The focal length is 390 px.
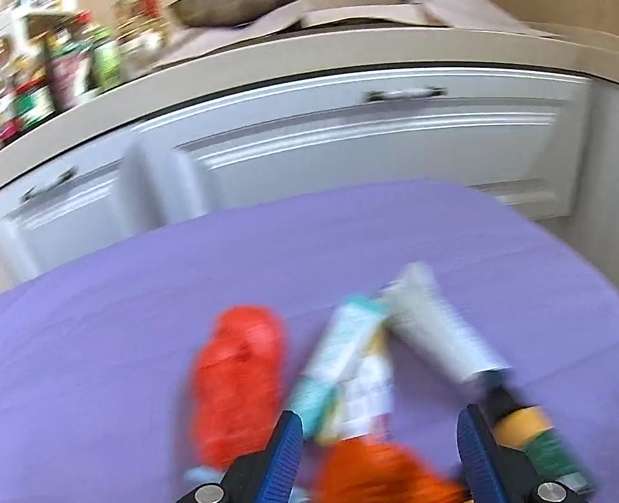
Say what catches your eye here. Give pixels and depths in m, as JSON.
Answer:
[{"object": "knotted red bag", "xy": [242, 378], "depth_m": 0.166}, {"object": "white tube", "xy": [443, 329], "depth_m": 0.181}, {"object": "teal-and-white tube", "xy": [336, 359], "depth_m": 0.189}, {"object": "crumpled orange wrapper", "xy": [380, 493], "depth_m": 0.111}, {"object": "purple tablecloth", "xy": [58, 404], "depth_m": 0.223}]

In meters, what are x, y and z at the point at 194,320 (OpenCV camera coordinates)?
(-0.085, 0.047, 0.270)

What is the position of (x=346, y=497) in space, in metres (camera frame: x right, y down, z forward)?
(0.010, 0.084, 0.113)

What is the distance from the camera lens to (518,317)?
0.692ft

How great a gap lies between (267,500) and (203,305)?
217 mm

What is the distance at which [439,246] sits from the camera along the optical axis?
0.957 ft

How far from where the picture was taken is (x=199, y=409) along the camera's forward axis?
0.526 ft

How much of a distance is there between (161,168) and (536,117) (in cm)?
62.2

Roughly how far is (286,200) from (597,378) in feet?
1.05

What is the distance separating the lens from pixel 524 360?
0.18m

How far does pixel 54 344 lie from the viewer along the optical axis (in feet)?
0.92

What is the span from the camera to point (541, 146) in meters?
0.60

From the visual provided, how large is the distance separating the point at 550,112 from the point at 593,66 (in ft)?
0.48

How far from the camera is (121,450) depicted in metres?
0.18

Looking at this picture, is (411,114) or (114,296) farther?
(411,114)

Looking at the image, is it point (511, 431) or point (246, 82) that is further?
point (246, 82)

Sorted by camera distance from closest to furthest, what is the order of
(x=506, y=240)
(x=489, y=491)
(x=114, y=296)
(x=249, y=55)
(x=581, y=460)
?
(x=489, y=491) < (x=581, y=460) < (x=506, y=240) < (x=114, y=296) < (x=249, y=55)

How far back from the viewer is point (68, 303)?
32.9 centimetres
